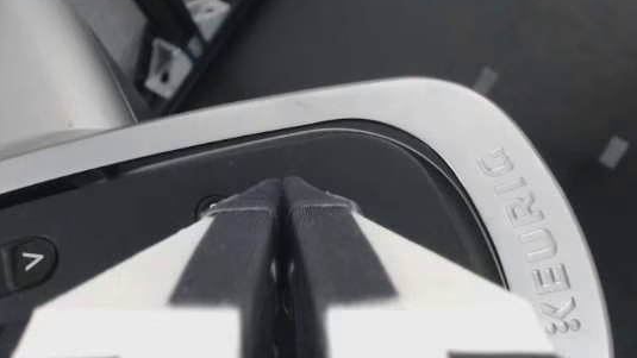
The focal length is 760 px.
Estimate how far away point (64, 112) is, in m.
0.194
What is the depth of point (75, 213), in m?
0.167
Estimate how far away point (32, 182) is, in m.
0.171
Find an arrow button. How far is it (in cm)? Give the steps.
Position in the image: (5, 267)
Edges: (0, 245), (16, 291)
Size in the image = sqrt((16 - 0)^2 + (291 - 245)^2) = 49 px
Real size: about 1.1 cm
Depth = focal length * real size / size in the image = 760 * 1.1 / 49 = 17.1 cm
